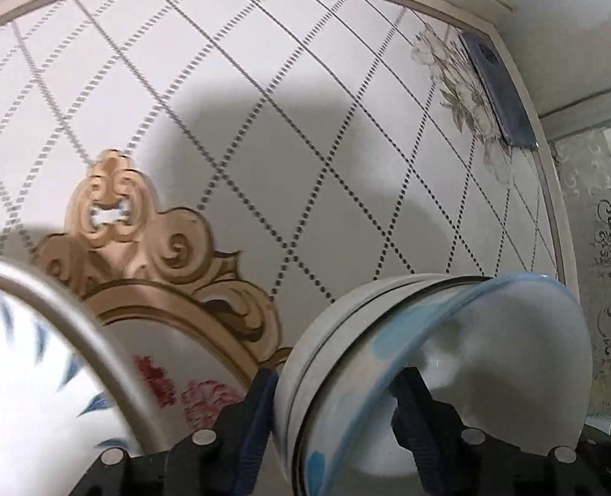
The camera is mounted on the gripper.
**Question:** Using depth, how far is the spot at pixel (425, 79) from the diamond-patterned table at (280, 118)? Give it in millimetres.
**Answer:** roughly 152mm

**Question:** How long would a straight line from the spot at pixel (243, 129) to the spot at pixel (202, 34) be? Give it in millimetres.
**Answer:** roughly 91mm

